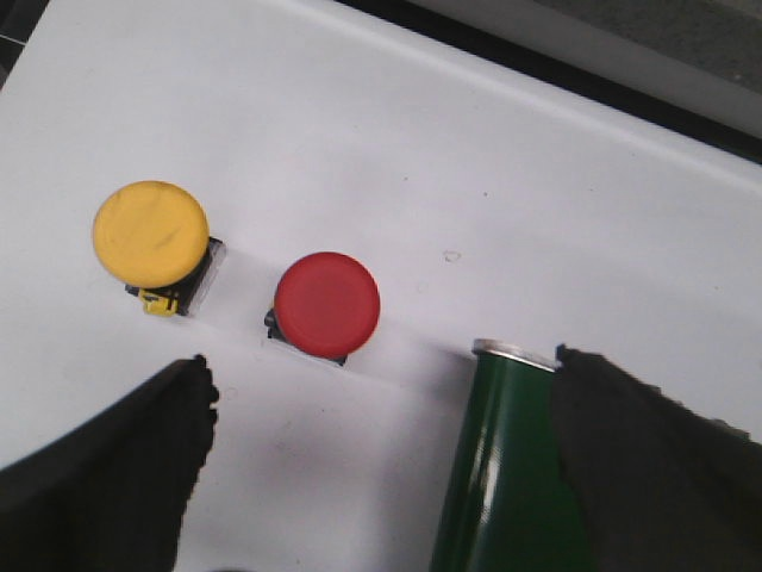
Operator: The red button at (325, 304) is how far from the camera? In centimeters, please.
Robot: About 21.1 cm
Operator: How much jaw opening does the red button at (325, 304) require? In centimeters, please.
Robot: About 3.9 cm
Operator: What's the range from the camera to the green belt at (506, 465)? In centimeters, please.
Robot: About 21.7 cm
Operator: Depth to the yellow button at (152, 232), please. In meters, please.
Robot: About 0.206 m
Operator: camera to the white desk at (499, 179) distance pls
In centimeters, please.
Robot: About 32.0 cm
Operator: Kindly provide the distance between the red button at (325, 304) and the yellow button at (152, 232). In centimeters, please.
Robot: About 6.5 cm
